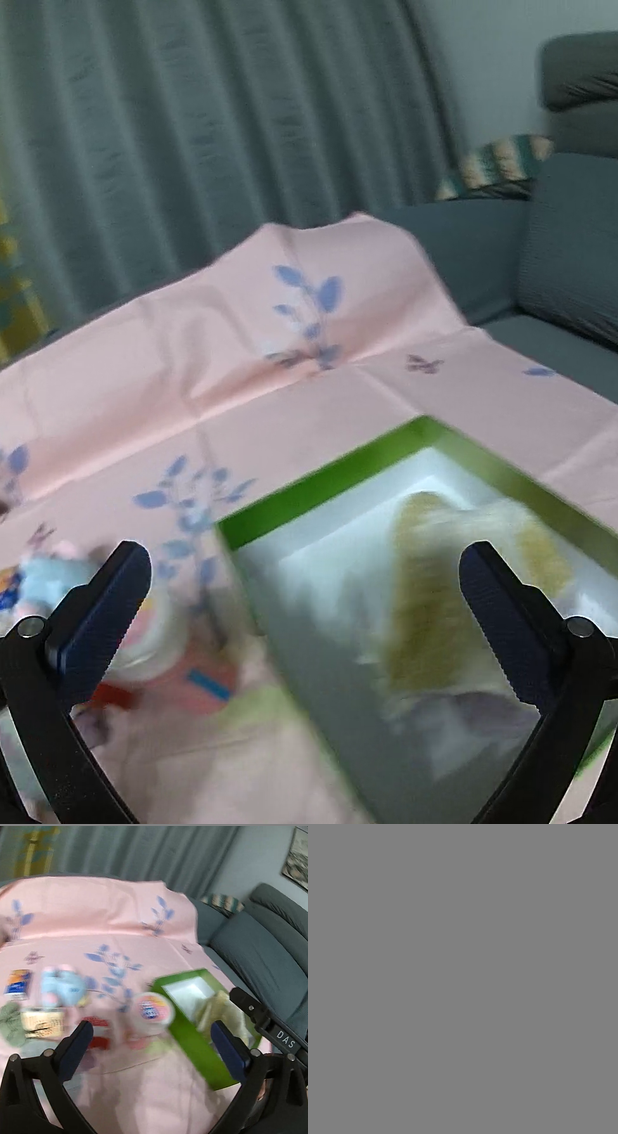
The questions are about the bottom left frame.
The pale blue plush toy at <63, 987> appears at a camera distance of 23.3 cm.
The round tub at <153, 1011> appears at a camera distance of 20.3 cm.
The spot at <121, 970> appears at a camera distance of 39.5 cm.
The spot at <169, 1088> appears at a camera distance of 21.2 cm.
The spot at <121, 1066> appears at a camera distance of 22.1 cm.
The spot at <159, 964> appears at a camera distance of 47.6 cm.
